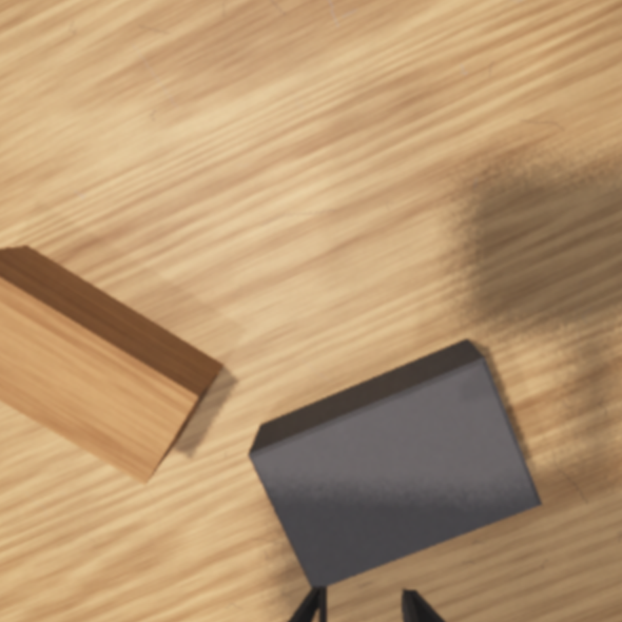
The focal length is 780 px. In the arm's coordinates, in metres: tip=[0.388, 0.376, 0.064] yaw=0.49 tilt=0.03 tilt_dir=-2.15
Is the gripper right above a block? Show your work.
Block: at (392, 465)
Where the gripper would land: (359, 462)
Error right in the image ≈ 0.011 m
Error up in the image ≈ 0.000 m
Image right, in the arm's axes = (cos(yaw), sin(yaw)) = (cos(0.49), sin(0.49)) = (0.882, 0.471)
Image up, in the arm's axes = (-sin(yaw), cos(yaw)) = (-0.471, 0.882)
Move = error right × image right + error up × image up = 0.011 × (0.882, 0.471) + 0.000 × (-0.471, 0.882) = (0.010, 0.005) m
New position = tip + move = (0.388, 0.376) + (0.010, 0.005) = (0.398, 0.381) m
Distance to move = √(0.010² + 0.005²) = 0.011 m
Lined up (within 0.02 m)? 0.011 < 0.02, so yes
